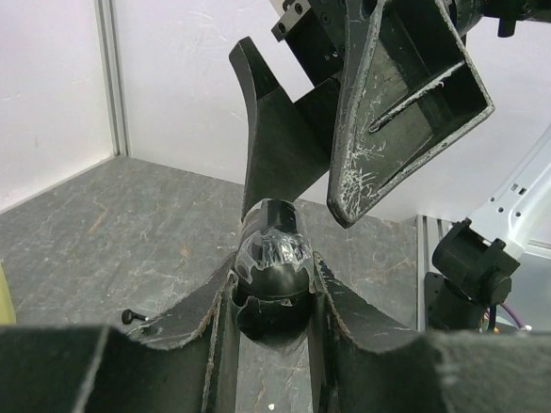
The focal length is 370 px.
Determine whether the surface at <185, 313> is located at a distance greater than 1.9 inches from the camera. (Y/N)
Y.

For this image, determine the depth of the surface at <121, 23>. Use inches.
About 31.2 inches from the camera.

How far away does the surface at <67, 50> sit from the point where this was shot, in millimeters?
Roughly 731 millimeters.

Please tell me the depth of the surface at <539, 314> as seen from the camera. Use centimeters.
Looks like 54.6 centimeters.

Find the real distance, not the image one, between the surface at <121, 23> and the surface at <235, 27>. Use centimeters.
It comes to 26.3 centimeters.

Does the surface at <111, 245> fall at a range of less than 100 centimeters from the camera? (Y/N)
Y.

